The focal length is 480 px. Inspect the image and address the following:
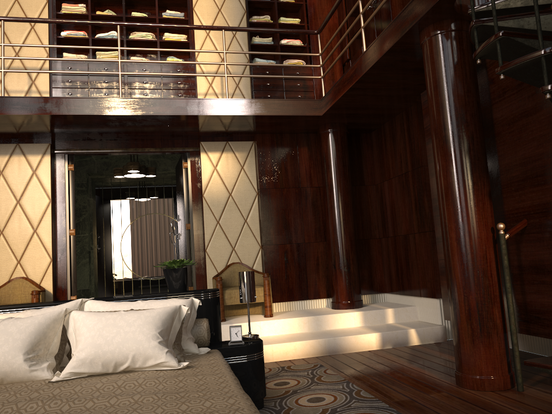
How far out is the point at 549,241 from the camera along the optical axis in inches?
104

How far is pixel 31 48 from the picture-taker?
4965 mm

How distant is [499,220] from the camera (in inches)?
119

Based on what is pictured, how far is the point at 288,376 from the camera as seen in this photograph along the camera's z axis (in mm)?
3368

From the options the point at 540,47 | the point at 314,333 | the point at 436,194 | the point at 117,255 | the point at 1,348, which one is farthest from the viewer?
the point at 117,255

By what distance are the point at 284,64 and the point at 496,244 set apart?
281 cm

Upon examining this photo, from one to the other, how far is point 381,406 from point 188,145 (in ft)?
11.8

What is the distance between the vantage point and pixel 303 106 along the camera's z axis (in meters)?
4.75

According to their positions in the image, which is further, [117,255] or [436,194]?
[117,255]

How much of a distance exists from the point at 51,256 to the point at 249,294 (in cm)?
285

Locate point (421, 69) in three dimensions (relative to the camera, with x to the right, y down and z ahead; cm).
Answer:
(112, -107, 374)

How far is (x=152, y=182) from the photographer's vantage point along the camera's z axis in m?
6.95

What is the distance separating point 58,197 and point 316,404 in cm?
356

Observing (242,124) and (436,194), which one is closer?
(436,194)

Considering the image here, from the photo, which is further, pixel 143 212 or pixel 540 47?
pixel 143 212

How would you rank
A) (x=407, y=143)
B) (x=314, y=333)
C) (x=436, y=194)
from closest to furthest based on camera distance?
(x=436, y=194) < (x=314, y=333) < (x=407, y=143)

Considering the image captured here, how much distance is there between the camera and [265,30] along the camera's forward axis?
4.79 m

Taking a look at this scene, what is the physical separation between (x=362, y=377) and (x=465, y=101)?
1.88m

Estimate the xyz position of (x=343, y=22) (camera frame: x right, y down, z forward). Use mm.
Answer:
(593, -1619, 4241)

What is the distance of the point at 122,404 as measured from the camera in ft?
5.08

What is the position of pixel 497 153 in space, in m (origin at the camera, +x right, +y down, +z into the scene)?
(1.39, -0.34, 3.03)

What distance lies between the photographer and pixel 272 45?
18.7ft

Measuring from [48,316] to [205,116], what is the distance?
9.17 ft
